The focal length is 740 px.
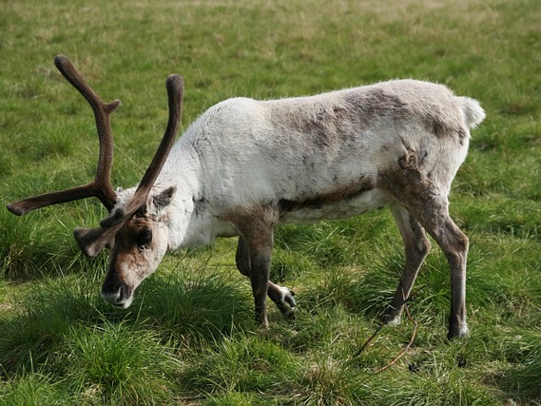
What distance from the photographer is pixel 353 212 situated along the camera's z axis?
199 inches

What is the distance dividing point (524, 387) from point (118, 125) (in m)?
6.49

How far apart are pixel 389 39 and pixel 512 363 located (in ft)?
33.4

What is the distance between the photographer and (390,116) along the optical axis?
16.2 feet

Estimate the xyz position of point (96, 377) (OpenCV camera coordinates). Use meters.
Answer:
(-0.97, 0.97, 4.14)

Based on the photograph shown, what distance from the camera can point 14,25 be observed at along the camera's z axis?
1433 cm

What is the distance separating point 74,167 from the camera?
7570 mm

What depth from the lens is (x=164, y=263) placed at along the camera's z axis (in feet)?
19.4

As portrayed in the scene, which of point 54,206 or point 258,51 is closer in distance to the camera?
point 54,206

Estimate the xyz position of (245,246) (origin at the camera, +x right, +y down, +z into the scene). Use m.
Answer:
(-0.18, 0.31, 5.27)

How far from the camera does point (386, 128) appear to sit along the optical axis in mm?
4911

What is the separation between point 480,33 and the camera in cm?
1424

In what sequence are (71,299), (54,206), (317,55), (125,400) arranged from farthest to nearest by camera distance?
1. (317,55)
2. (54,206)
3. (71,299)
4. (125,400)

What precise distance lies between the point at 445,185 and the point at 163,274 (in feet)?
6.86

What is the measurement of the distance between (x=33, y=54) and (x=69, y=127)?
4.11 meters

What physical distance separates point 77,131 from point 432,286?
17.0ft

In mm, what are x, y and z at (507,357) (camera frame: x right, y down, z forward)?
(1469, 956, 4588)

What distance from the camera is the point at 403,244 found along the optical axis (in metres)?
5.81

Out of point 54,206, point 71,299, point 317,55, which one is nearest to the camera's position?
point 71,299

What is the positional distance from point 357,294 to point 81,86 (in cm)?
238

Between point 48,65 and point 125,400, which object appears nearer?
point 125,400

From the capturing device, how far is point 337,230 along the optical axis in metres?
6.32

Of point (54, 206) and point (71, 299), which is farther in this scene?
point (54, 206)
